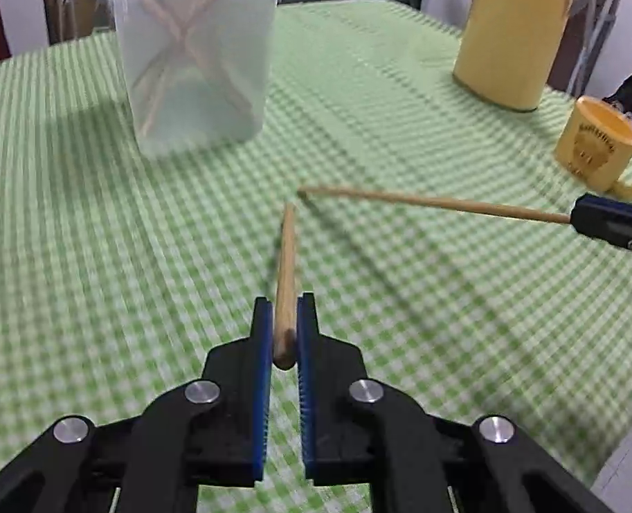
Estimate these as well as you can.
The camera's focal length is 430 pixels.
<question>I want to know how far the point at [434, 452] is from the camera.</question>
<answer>6.9 cm</answer>
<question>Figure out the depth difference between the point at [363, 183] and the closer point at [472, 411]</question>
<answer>12.6 cm</answer>
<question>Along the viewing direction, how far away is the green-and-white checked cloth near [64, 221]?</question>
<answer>29.9 cm</answer>
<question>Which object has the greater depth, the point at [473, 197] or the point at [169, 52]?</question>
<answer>the point at [473, 197]</answer>
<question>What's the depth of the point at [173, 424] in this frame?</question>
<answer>7.3 cm</answer>
